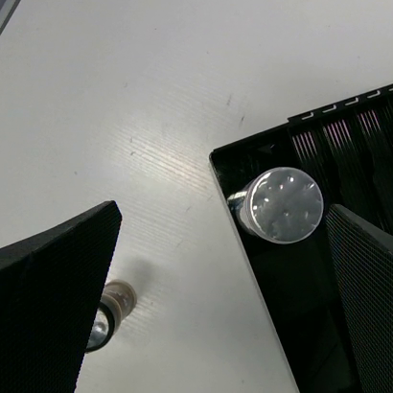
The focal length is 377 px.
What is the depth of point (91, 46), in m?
0.440
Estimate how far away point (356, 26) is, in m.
0.472
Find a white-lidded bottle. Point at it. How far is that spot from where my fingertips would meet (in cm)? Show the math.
Where the fingertips would meet: pixel (221, 210), depth ≈ 14.9 cm
White-lidded bottle: pixel (286, 206), depth ≈ 28.1 cm
Forward = object depth − fingertip depth = 28.1 − 14.9 = 13.2 cm
Right of the fingertips ≈ 4.3 cm
Down from the fingertips ≈ 1.3 cm
Total distance = √(forward² + right² + down²) = √(13.2² + 4.3² + 1.3²) = 13.9 cm
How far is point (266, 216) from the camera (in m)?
0.279
